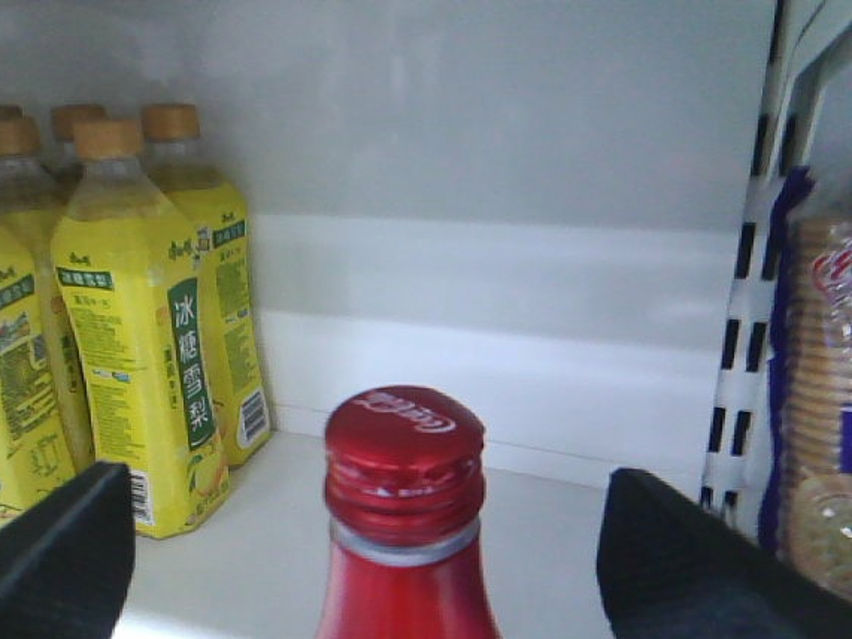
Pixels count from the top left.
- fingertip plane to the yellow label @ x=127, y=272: 0.225 meters
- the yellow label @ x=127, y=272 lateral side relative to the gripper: left
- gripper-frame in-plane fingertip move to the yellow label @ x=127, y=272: left 0.110 meters and down 0.023 meters
